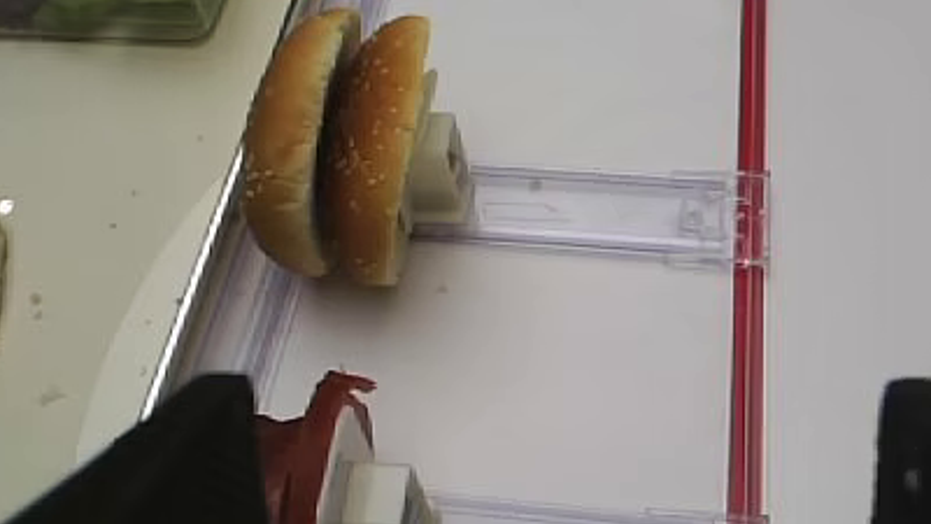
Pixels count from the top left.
Question: The patties at [296, 520]: offset from the fingertips, in the hand frame?
Answer: left by 2.7 inches; down by 4.8 inches; forward by 5.4 inches

